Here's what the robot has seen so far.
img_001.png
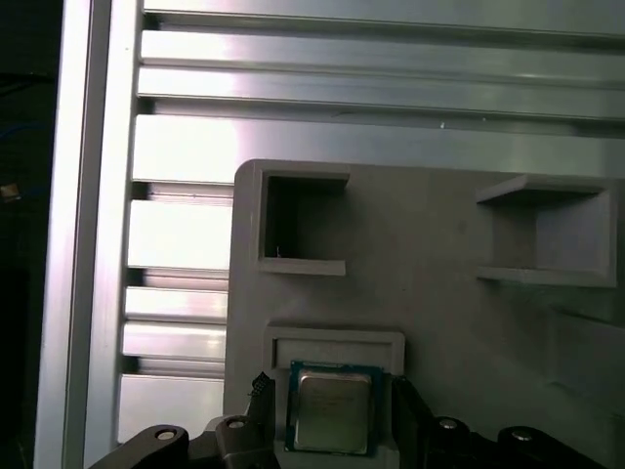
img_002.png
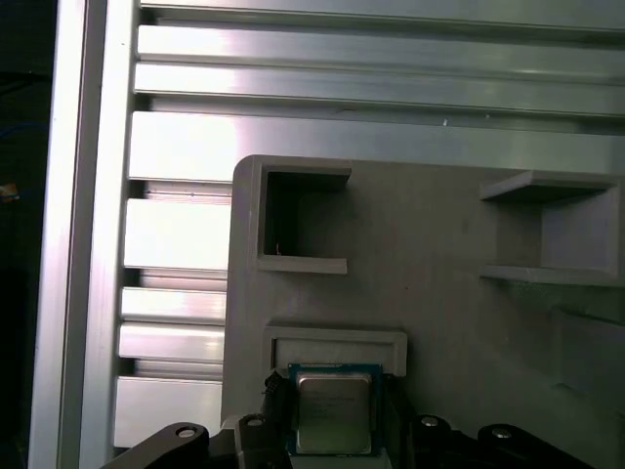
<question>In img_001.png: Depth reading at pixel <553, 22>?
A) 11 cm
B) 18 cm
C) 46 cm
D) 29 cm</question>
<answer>B</answer>
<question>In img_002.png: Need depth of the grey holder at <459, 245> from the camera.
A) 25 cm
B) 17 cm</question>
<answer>B</answer>
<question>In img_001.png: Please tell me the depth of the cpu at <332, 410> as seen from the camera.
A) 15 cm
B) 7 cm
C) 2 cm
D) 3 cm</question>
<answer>A</answer>
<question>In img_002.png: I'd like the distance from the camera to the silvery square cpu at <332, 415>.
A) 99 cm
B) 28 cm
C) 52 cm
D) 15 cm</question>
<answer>D</answer>
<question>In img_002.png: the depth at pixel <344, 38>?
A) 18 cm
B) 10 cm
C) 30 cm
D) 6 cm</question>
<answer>A</answer>
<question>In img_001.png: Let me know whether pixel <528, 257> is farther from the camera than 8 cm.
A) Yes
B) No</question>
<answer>A</answer>
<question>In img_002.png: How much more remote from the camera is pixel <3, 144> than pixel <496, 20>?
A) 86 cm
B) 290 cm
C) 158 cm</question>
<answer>A</answer>
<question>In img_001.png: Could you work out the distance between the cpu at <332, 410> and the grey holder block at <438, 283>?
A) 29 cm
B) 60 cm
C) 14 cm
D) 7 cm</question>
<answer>D</answer>
